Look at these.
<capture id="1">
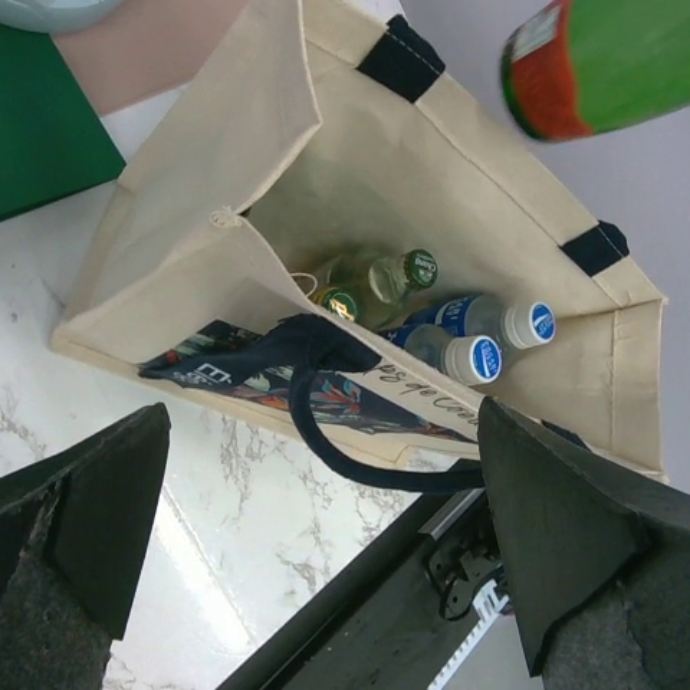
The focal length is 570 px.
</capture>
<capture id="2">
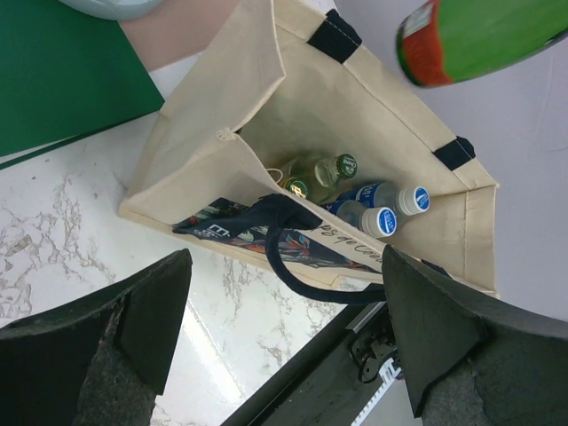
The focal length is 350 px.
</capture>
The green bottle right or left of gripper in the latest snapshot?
Right.

